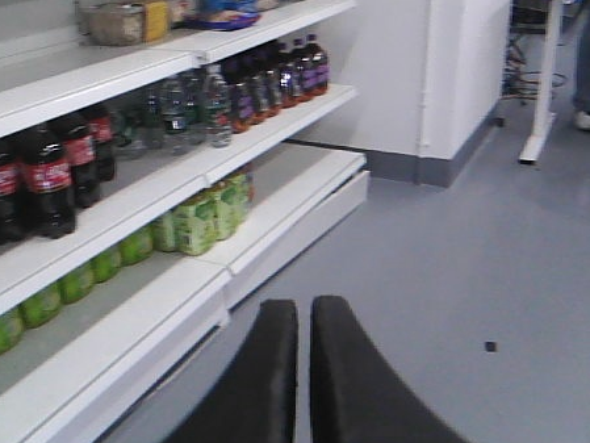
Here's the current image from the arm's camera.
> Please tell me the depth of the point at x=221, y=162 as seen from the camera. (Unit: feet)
5.5 feet
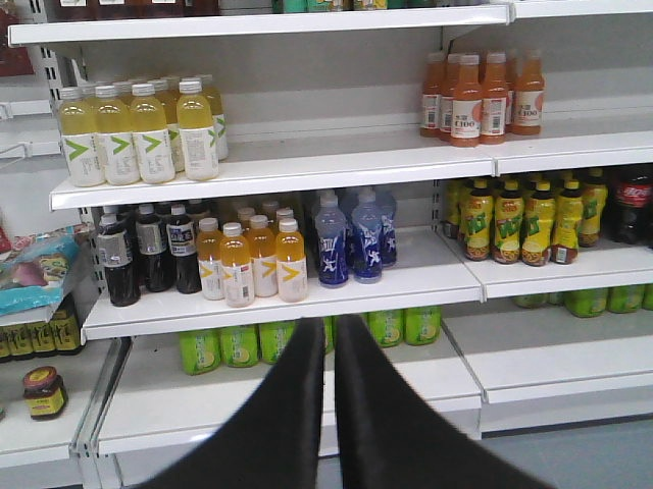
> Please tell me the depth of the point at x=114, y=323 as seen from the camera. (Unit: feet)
3.6 feet
